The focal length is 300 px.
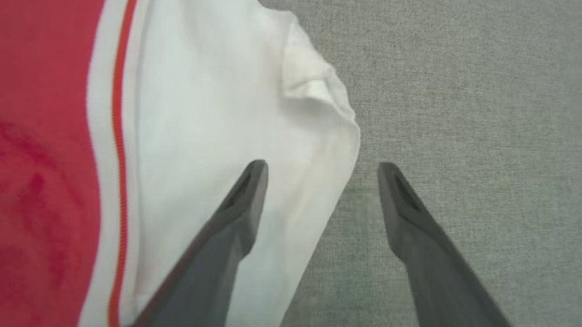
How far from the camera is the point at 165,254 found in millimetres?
111

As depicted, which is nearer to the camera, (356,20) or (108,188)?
(108,188)

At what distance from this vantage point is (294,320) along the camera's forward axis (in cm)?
12.0

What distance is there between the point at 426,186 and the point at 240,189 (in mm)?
88

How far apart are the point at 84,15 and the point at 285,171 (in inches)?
4.06

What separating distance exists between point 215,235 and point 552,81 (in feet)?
0.659

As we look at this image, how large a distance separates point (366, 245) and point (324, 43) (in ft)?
0.308

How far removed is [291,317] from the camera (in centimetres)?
12.0

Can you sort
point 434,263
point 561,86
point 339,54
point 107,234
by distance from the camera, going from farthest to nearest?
point 561,86 > point 339,54 > point 107,234 > point 434,263

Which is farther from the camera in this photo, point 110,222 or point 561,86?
point 561,86

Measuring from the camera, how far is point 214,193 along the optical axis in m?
0.115

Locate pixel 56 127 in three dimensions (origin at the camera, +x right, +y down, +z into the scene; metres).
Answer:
(-0.085, -0.013, 0.109)

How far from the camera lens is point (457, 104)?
14.2 centimetres

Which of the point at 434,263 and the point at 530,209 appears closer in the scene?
the point at 434,263

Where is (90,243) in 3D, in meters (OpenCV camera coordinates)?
(-0.071, 0.028, 0.110)

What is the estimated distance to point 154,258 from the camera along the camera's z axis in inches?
4.39

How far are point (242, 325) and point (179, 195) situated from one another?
2.12 inches

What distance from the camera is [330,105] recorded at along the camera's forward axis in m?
0.120

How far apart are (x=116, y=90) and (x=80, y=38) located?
0.091ft

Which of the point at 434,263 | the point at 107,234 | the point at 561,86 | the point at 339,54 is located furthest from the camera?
the point at 561,86

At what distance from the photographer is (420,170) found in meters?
0.134

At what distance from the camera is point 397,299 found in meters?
0.127

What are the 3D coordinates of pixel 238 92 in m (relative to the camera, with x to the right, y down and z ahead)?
(-0.021, -0.029, 0.121)
